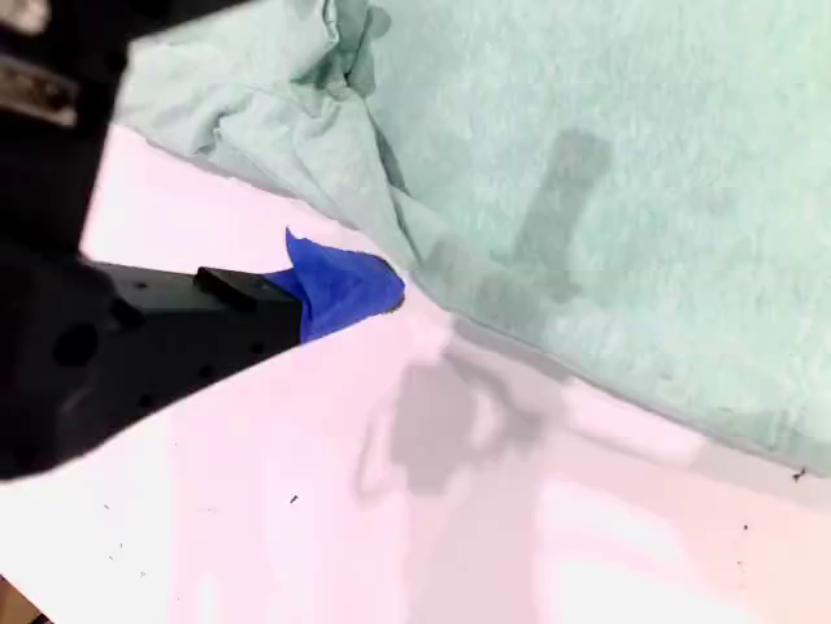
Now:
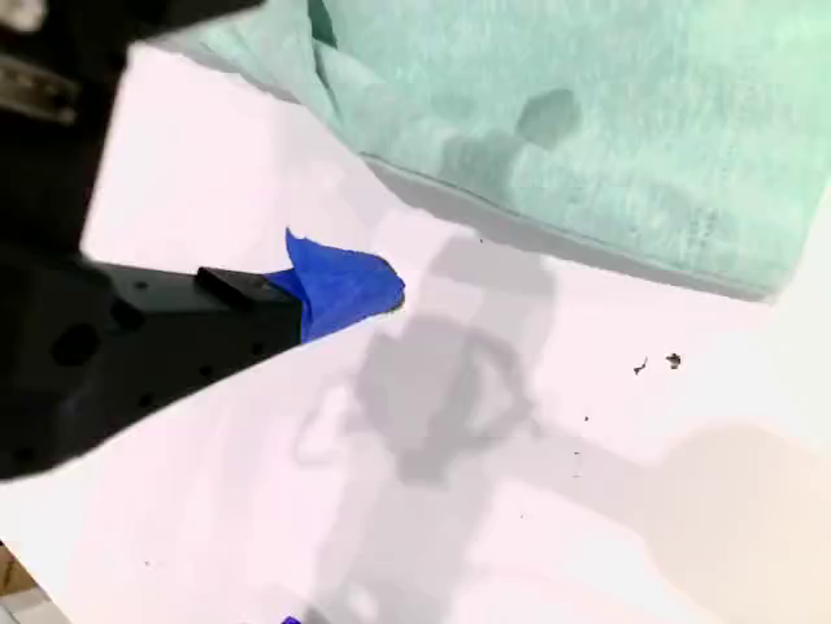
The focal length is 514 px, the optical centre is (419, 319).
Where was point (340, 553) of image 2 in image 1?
out of view
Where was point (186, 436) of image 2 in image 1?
[279, 536]
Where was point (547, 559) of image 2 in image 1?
out of view
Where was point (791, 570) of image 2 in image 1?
out of view
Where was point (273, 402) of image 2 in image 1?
[369, 501]
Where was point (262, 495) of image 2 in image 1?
[375, 595]
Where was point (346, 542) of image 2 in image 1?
out of view
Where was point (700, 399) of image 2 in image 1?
out of view
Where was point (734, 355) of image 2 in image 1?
out of view
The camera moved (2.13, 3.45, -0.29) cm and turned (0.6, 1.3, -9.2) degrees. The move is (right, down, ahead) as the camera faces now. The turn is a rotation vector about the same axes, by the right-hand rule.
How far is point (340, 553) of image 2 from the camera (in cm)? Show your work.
Match in image 1: out of view, so can't triangulate
Estimated depth ~ 16.7 cm
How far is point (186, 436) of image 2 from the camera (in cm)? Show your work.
Match in image 1: (279, 536)
Lens distortion: small
With the camera's turn undone = (279, 536) rotated by (-0.6, -1.3, 9.2) degrees = (232, 517)
Parallax in y = 517 - 436 = 81 px
Pixels from centre = 517 - 319 = 198 px
Depth = (focal length * move down - pixels from centre * move ahead) / parallax = (514 * 3.45 - 198 * (-0.29)) / 81 = (1773.3 - (-57.42)) / 81 = 1830.72 / 81 = 22.6 cm
